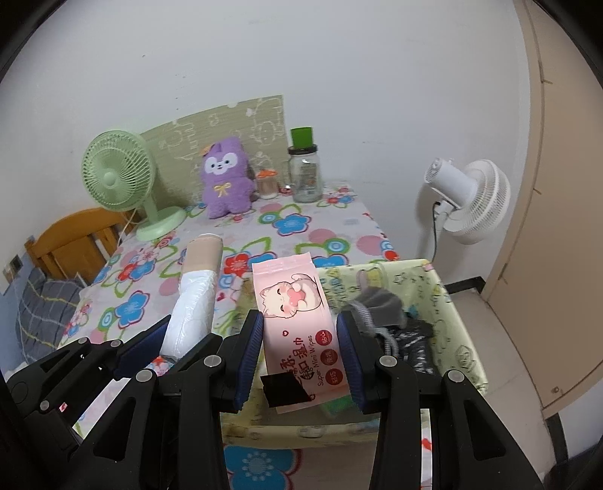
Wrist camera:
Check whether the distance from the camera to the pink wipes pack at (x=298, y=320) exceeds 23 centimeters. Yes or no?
no

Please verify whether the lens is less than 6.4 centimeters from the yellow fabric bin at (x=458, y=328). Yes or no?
no

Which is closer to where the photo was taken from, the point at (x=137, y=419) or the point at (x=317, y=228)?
the point at (x=137, y=419)

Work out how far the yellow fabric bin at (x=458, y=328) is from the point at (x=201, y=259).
20.6 centimeters

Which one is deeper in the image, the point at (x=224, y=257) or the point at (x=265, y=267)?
the point at (x=224, y=257)

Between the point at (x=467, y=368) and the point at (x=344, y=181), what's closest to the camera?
the point at (x=467, y=368)

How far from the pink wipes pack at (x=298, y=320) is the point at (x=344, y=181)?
64.7 centimeters

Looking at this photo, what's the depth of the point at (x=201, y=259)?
14.8 centimeters

